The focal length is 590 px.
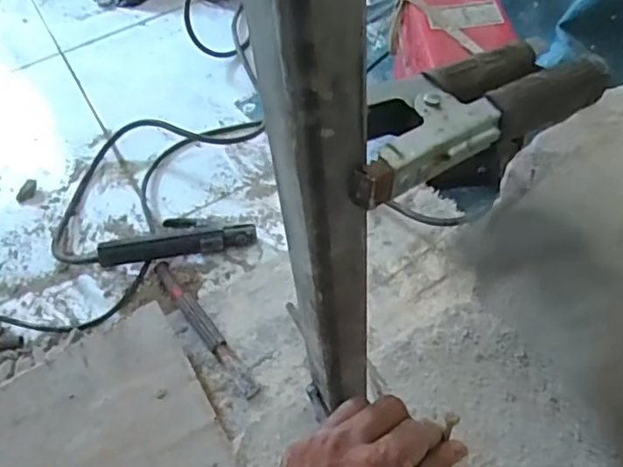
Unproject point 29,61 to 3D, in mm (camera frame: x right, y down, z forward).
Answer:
(-527, -321, 1093)

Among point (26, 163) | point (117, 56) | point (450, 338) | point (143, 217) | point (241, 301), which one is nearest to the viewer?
point (450, 338)

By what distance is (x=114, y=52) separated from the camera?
3.739ft

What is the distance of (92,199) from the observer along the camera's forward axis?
2.814ft

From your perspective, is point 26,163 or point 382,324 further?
point 26,163

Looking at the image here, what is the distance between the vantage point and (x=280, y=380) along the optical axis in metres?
0.651

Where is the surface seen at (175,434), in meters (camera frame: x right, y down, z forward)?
(-0.139, 0.206, 0.600)

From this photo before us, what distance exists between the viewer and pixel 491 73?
30.2 centimetres

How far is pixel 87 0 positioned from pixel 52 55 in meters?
0.189

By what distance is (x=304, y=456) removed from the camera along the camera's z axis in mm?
357

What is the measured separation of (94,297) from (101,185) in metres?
0.202

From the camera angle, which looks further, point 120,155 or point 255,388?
point 120,155

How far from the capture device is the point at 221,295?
2.398ft

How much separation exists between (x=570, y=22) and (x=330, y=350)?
730mm

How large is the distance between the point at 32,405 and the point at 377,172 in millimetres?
522

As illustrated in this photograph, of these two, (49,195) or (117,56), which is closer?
(49,195)

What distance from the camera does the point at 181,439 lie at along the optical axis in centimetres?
59.8

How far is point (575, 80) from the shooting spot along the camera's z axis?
0.983 ft

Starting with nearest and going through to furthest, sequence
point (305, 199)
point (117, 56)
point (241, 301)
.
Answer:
point (305, 199) → point (241, 301) → point (117, 56)

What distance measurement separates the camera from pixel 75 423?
0.609m

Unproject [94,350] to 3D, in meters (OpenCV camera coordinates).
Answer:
(-0.240, 0.129, 0.645)

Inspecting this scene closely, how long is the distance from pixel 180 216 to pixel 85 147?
0.762 ft

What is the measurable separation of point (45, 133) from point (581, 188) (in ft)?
2.810
